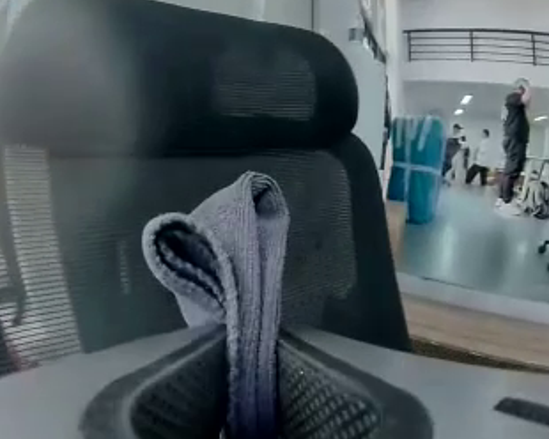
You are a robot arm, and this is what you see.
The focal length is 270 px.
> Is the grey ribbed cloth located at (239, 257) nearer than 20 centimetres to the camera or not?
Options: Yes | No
Yes
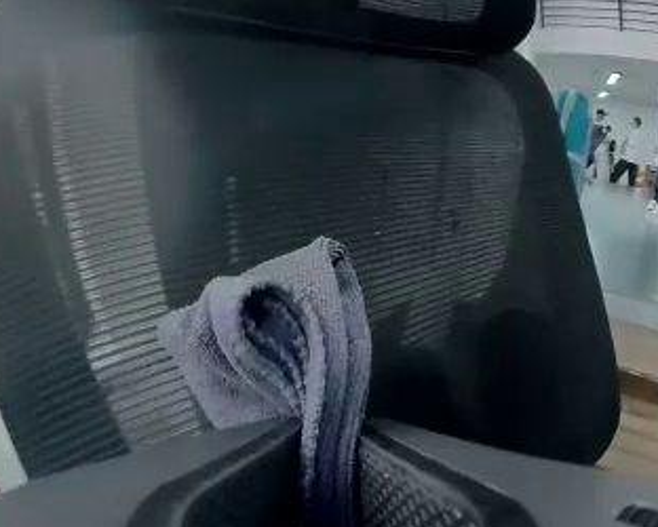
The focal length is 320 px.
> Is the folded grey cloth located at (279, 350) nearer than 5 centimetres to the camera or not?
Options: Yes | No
No
